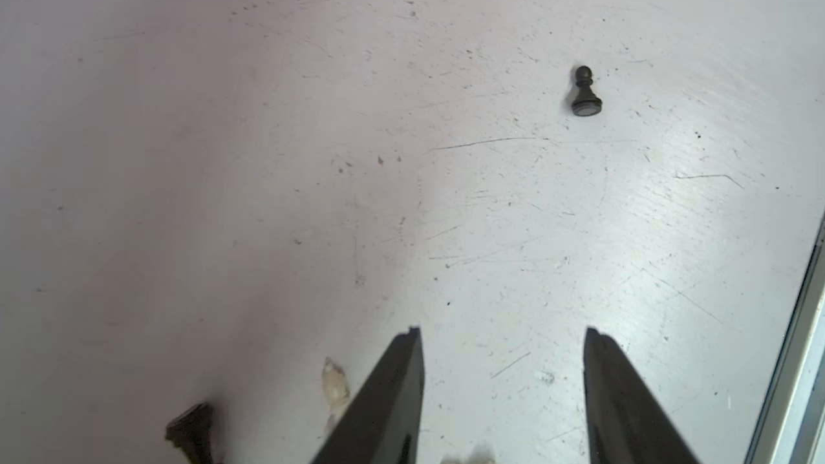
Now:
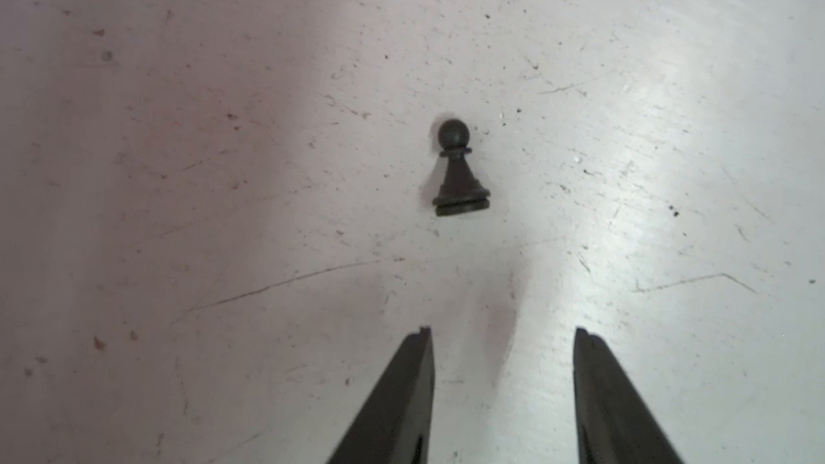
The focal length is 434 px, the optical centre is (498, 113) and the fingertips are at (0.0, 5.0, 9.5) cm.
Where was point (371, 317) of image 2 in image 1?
[527, 168]
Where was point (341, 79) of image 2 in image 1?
[526, 41]
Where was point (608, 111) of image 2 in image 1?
[663, 77]
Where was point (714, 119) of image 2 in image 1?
[721, 90]
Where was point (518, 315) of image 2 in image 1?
[608, 181]
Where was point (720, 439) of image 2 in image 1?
[722, 276]
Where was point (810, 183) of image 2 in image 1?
[776, 130]
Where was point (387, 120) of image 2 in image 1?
[547, 64]
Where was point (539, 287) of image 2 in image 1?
[620, 166]
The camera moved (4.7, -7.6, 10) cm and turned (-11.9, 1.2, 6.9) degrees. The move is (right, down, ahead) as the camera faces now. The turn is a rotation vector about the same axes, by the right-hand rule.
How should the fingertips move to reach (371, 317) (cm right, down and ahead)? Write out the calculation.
Match in image 1: (527, 168)
Lens distortion: small
With the camera's turn undone = (527, 168) rotated by (11.9, -1.2, -6.9) degrees = (519, 74)
Shift in y = 74 − 317 = -243 px
Pixels from centre = 74 − 113 = -39 px
Depth = (focal length × move down − pixels from centre × move ahead) ÷ shift = (434 × (-7.6) − (-39) × 10) ÷ (-243) = (-3298.4 − (-390)) ÷ (-243) = -2908.4 ÷ (-243) = 12.0 cm
Right of the camera ≈ -3.5 cm
Down from the camera ≈ 5.3 cm
From the fingertips = (right, down, depth) − fingertips = (-3.5, 5.3, 12.0) − (0.0, 5.0, 9.5) = (-3.5, 0.3, 2.5) cm
Is that point where the fingertips would close? no
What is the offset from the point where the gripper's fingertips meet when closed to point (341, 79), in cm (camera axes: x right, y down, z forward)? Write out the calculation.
Match in image 1: (526, 41)
Lens distortion: small
With the camera's turn undone = (526, 41) rotated by (11.9, -1.2, -6.9) degrees = (503, -59)
Shift in x = 503 − 341 = 162 px
Pixels from centre = 503 − 498 = 5 px
Depth = (focal length × move right − pixels from centre × move ahead) ÷ shift = (434 × 4.7 − 5 × 10) ÷ 162 = (2039.8 − 50) ÷ 162 = 1989.8 ÷ 162 = 12.3 cm
Right of the camera = (x − centre x) × depth ÷ focal length = (341 − 498) × 12.3 ÷ 434 = -4.4 cm
Down from the camera = (y − centre y) × depth ÷ focal length = (79 − 113) × 12.3 ÷ 434 = -1.0 cm
From the fingertips = (right, down, depth) − fingertips = (-4.4, -1.0, 12.3) − (0.0, 5.0, 9.5) = (-4.4, -6.0, 2.8) cm
Is that point where the fingertips would close? no
